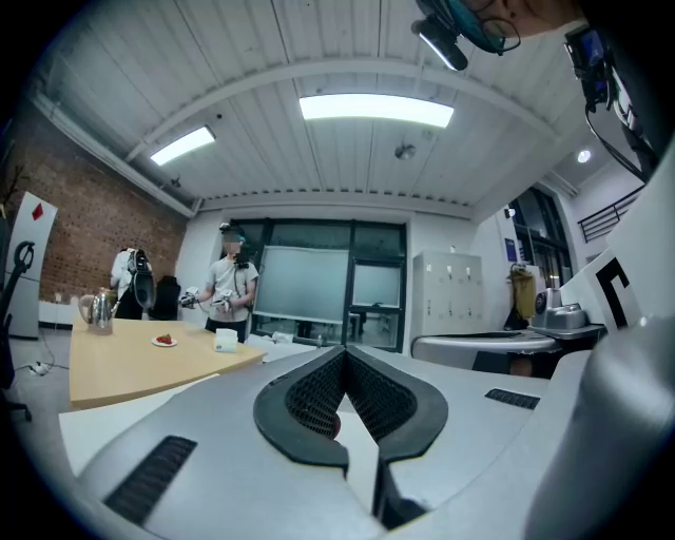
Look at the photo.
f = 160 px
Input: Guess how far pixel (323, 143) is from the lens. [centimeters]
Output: 158.2 centimeters
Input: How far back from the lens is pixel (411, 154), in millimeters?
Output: 1185 millimeters
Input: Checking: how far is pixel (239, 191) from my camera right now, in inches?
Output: 98.4 inches
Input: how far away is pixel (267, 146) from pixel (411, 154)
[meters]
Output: 1.666 meters
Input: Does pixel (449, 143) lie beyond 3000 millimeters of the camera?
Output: No
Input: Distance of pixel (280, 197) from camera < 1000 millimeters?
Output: No
